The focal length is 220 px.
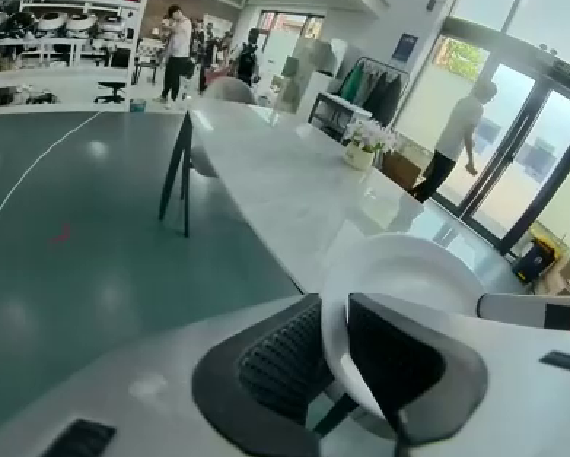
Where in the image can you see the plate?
(407, 260)

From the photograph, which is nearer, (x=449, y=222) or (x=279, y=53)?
(x=449, y=222)

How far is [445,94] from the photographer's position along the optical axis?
2.263 meters

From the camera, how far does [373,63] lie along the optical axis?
2545 mm

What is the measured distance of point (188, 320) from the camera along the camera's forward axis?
35.58 inches

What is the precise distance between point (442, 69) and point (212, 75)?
4.202m

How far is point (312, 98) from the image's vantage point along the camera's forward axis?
3.305 m

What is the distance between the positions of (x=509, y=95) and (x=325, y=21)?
3.631 m

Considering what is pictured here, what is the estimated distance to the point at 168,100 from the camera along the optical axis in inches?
120.76

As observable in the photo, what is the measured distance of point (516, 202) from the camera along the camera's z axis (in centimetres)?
192.2

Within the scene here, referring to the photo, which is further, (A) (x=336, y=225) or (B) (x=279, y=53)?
(B) (x=279, y=53)

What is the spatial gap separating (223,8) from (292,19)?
215.4 centimetres

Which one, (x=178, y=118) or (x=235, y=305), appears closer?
(x=235, y=305)

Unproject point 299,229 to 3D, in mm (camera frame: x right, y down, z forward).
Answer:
(27, 3, 417)

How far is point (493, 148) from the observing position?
1.980 metres

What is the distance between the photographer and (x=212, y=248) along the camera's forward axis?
1.215m

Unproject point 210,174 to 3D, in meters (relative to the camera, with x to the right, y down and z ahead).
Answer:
(-0.342, -0.235, 0.982)

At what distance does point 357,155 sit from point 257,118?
1.452ft
